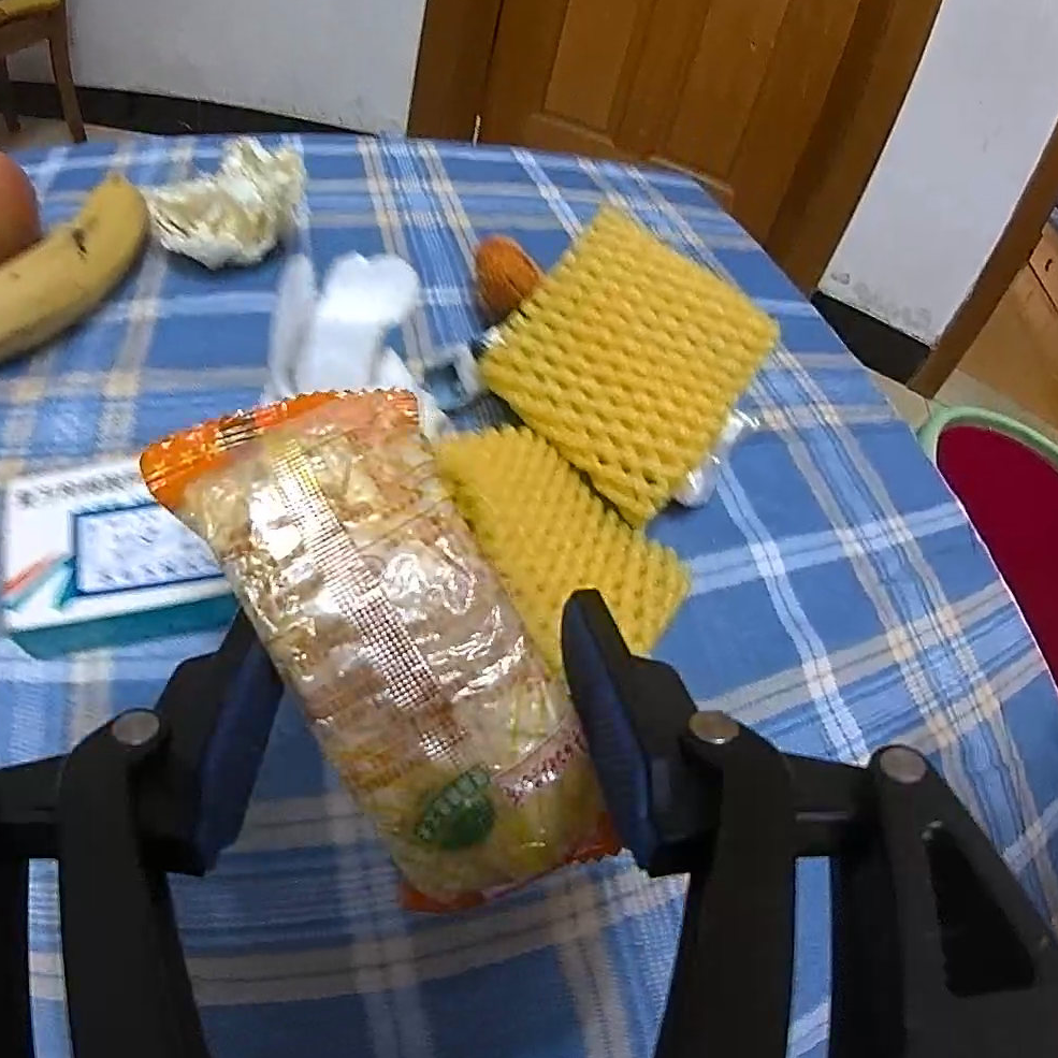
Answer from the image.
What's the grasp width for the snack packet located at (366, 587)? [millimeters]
37 mm

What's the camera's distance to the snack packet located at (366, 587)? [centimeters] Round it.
10 cm

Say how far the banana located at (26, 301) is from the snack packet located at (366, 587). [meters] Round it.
0.19 m

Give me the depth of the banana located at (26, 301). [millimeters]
204 mm

